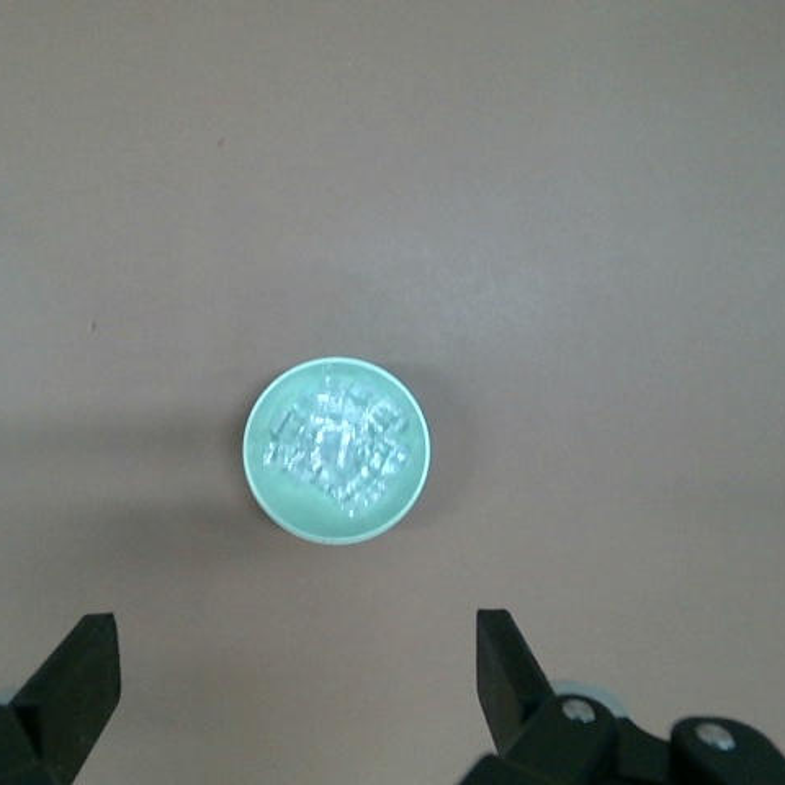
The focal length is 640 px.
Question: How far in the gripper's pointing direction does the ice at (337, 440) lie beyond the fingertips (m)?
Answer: Around 0.316 metres to go.

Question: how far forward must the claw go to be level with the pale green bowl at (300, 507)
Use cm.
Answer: Roughly 30.8 centimetres.

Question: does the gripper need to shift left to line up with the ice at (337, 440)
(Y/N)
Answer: N

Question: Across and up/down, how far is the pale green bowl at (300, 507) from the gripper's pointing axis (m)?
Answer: Go 0.016 metres to the left and 0.061 metres down.

